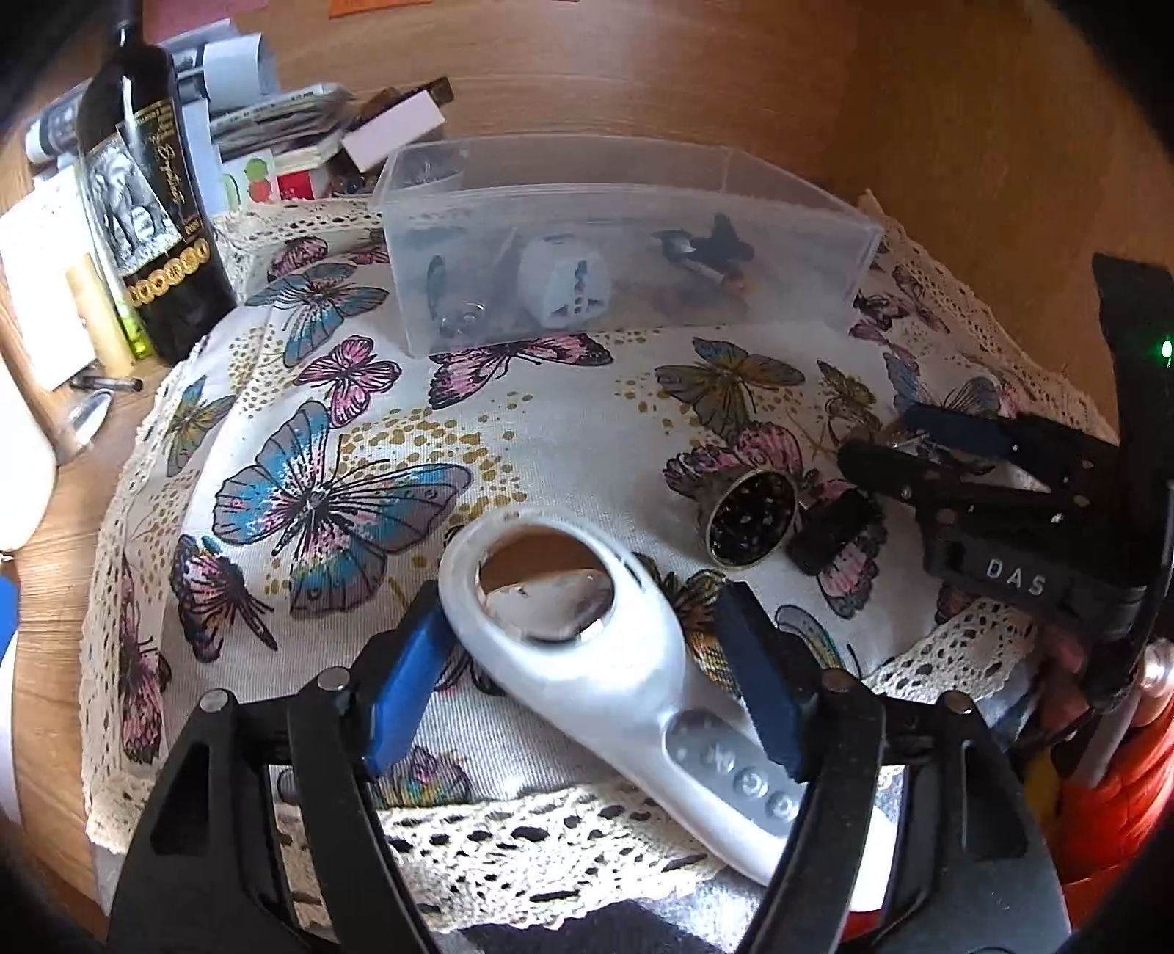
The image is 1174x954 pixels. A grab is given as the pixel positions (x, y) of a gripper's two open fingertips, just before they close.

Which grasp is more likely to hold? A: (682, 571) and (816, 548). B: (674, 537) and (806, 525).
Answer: B

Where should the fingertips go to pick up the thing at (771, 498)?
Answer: [[719, 455], [768, 614]]

